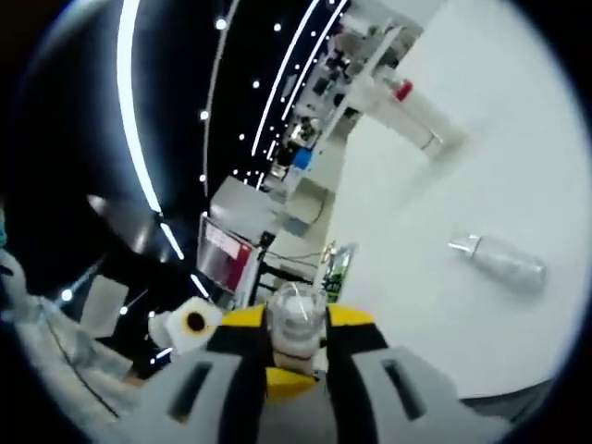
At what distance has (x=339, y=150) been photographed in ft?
8.569

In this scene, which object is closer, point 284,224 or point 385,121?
point 385,121

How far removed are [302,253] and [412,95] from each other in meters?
2.060

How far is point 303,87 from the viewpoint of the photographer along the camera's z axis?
179.03 inches

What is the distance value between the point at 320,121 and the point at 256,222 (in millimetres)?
2868

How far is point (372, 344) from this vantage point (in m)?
0.068

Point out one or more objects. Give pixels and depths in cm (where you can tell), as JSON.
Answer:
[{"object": "small silver-capped bottle", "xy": [499, 259]}, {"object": "clear cap", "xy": [296, 324]}, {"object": "green packet", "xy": [339, 266], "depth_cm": 45.1}, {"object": "red collar", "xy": [403, 90], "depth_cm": 19.0}]

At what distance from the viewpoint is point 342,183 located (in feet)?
2.500

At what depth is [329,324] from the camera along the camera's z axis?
0.089 meters

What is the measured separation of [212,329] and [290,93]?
593.6 cm

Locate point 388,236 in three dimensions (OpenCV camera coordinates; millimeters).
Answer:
(166, 28, 319)

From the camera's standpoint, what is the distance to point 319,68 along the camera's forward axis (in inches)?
154.15

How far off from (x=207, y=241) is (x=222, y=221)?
4370 millimetres

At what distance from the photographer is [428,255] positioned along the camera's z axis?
207mm

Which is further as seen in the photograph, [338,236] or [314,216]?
[314,216]

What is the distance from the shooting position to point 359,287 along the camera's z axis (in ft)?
1.094

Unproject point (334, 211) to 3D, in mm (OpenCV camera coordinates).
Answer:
(139, -34, 703)

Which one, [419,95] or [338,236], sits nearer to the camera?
[419,95]
